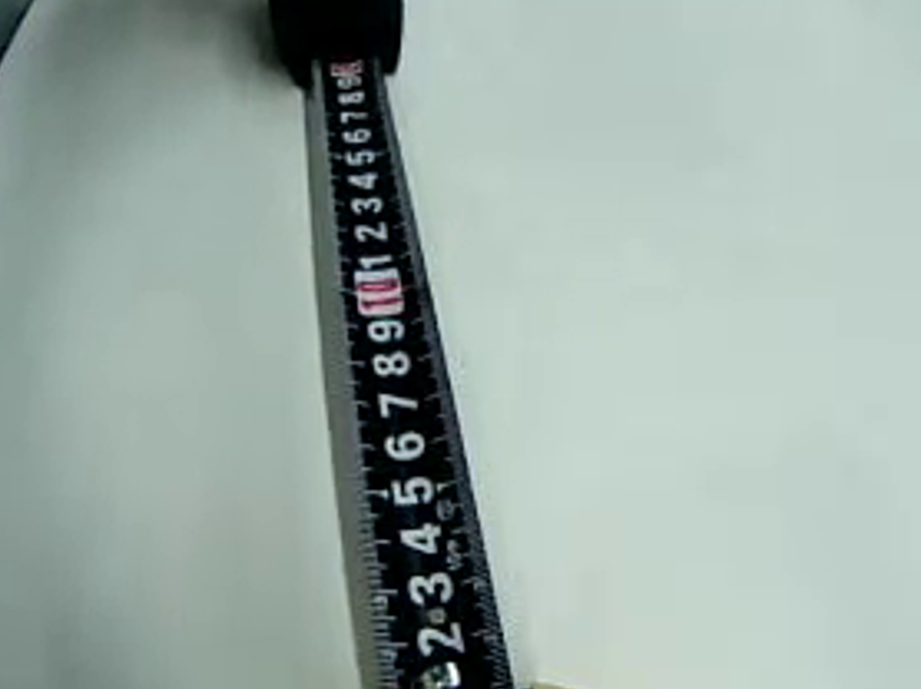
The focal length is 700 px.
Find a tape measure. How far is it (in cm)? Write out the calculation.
Location: (405, 498)
Opposite edges: (343, 419), (450, 397)
Size in the image = sqrt((450 - 343)^2 + (419 - 397)^2) = 109 px
True size ≈ 2.3 cm
Depth = focal length * true size / size in the image = 700 * 2.3 / 109 = 14.8 cm
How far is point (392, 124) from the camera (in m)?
0.197
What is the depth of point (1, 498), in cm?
15.0
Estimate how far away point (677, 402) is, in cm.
15.9
